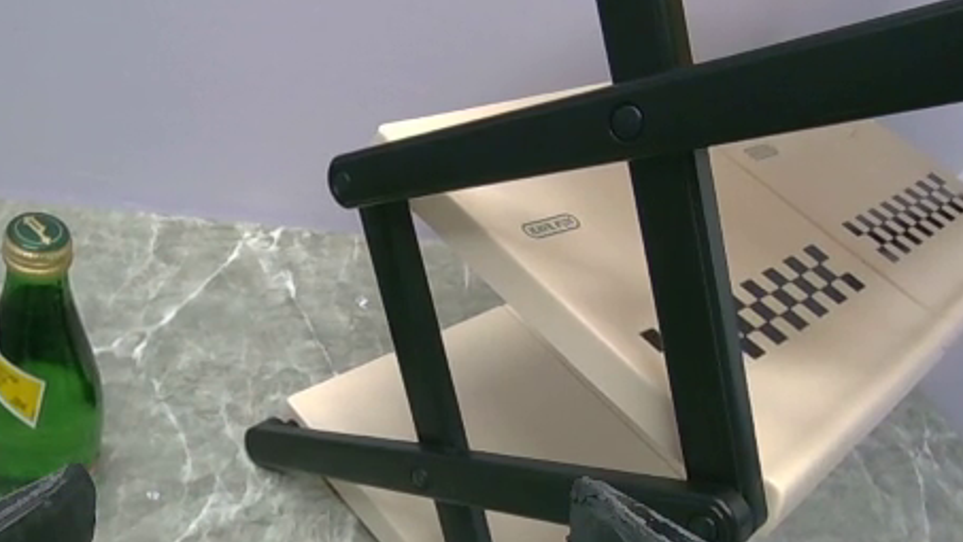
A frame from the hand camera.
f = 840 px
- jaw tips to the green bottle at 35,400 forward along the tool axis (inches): 6
